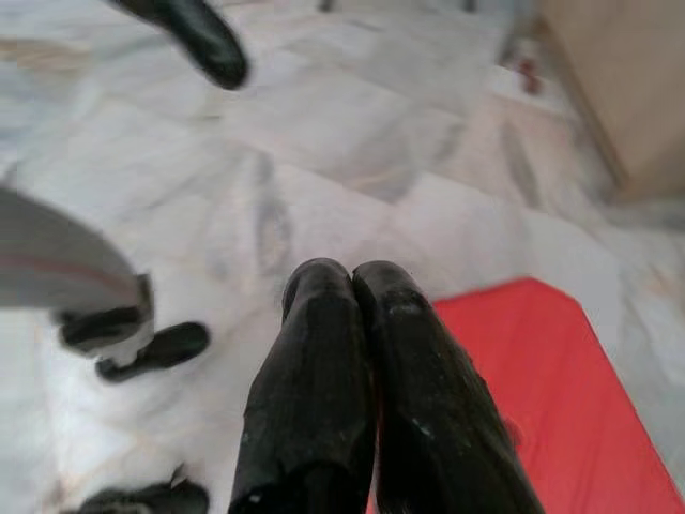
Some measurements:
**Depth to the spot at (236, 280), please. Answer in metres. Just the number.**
0.867

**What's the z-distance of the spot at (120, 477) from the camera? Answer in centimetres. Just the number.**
71.4

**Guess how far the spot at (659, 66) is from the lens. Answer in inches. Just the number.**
33.3

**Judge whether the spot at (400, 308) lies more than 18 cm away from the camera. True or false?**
False.

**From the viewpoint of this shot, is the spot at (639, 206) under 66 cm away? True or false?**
False.

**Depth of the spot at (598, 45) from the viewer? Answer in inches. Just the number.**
37.8

